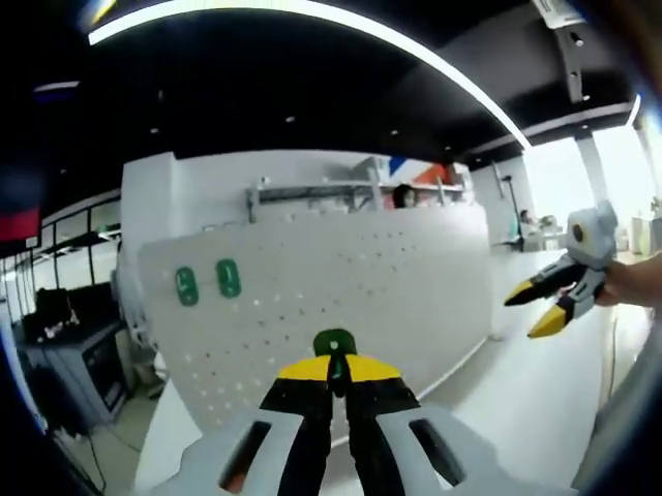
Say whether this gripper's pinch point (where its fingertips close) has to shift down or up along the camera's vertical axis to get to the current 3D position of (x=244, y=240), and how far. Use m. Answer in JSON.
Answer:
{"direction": "up", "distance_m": 0.065}

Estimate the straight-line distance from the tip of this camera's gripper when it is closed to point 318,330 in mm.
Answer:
156

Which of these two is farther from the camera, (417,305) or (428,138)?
(428,138)

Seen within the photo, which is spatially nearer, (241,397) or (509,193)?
(241,397)

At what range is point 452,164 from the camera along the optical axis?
4283mm

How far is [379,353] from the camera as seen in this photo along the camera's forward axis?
31.1cm

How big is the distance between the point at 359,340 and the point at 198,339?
0.216m

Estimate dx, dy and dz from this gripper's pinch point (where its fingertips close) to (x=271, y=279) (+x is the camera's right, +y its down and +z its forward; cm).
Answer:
(-7.1, -1.9, 12.6)

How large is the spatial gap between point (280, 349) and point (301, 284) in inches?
3.42

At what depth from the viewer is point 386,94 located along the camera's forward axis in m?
2.060

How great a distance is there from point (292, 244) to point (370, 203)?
124.63 inches

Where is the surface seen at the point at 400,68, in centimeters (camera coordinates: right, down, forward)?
(71.2, -196.8, 165.8)

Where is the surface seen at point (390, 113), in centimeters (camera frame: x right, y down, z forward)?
(74.5, -184.9, 242.9)

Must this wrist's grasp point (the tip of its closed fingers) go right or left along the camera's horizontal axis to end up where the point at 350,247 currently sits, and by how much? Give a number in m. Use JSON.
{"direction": "right", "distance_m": 0.024}

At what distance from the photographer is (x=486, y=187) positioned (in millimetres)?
4107

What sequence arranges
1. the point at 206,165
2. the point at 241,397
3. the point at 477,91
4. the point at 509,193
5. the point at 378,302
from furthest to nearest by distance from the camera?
1. the point at 509,193
2. the point at 206,165
3. the point at 477,91
4. the point at 378,302
5. the point at 241,397

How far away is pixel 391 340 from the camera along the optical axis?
0.323 m

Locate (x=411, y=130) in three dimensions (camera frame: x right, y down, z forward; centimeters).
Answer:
(119.1, -189.0, 289.0)

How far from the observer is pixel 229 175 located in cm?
243.2

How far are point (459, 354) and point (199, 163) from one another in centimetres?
304.8

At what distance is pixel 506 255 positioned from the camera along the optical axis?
4.811 ft

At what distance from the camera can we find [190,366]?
0.647ft

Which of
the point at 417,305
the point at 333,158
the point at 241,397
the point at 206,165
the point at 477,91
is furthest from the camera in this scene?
the point at 333,158

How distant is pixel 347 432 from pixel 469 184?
5.452 metres

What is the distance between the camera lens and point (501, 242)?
1.681m

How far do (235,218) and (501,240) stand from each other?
116.13 inches

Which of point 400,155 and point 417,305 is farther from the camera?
point 400,155
